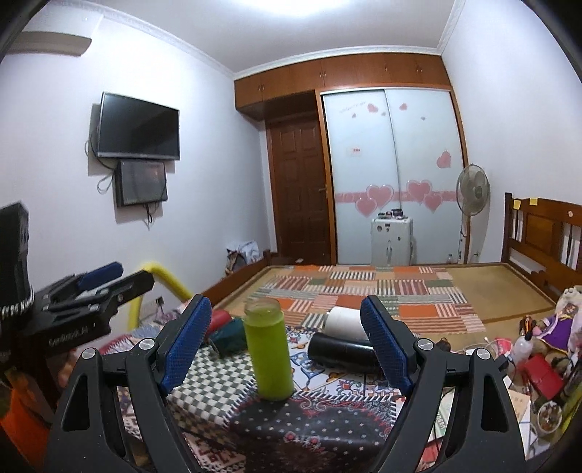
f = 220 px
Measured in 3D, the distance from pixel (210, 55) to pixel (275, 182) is 1.94 m.
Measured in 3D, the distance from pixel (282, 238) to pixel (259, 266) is 1.67 m.
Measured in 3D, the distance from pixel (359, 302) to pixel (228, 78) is 2.79 m.
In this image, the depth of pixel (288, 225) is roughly 3.19 m.
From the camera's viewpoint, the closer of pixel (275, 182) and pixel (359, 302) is pixel (359, 302).
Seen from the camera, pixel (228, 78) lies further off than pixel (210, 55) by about 0.48 m.
